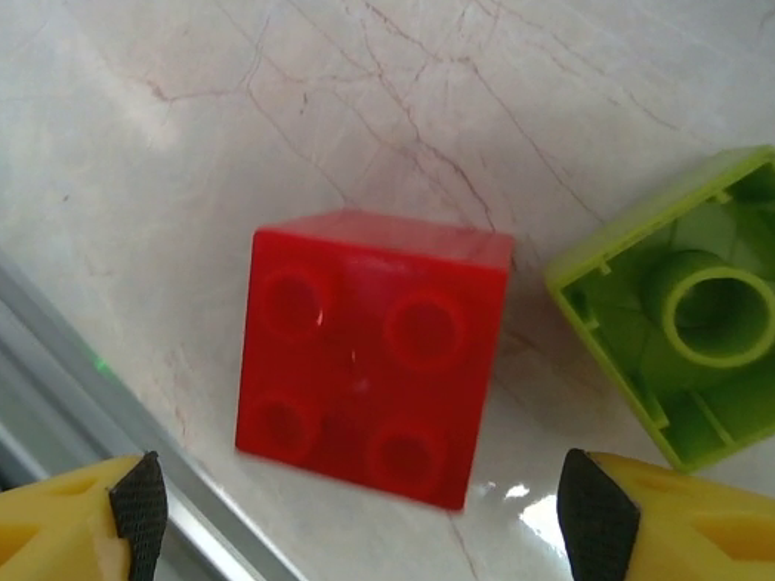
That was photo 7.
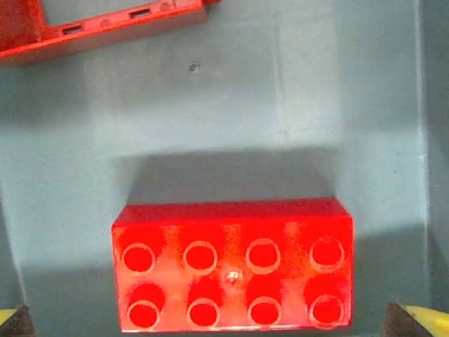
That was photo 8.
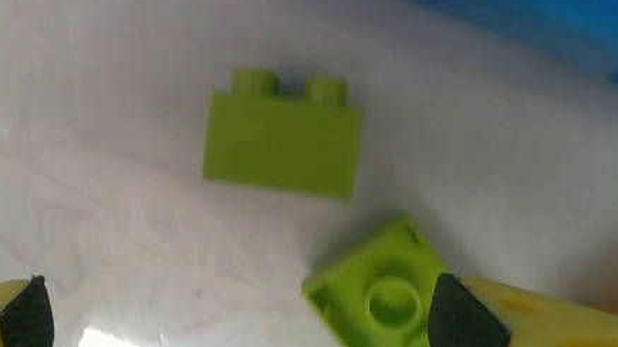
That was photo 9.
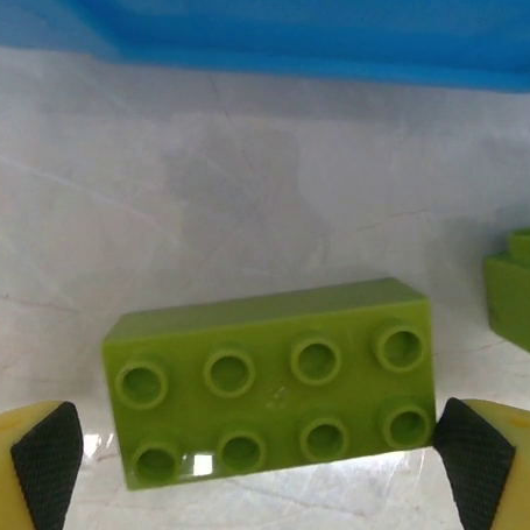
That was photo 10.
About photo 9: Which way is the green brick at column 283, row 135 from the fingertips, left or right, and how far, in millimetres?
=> I'd say 9 mm right.
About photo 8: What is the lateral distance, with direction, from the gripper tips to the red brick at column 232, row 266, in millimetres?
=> My estimate is 7 mm right.
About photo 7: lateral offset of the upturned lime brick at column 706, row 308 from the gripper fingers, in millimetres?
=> Just about 54 mm right.
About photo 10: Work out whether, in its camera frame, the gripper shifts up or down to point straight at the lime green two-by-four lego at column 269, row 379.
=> Move the hand up.
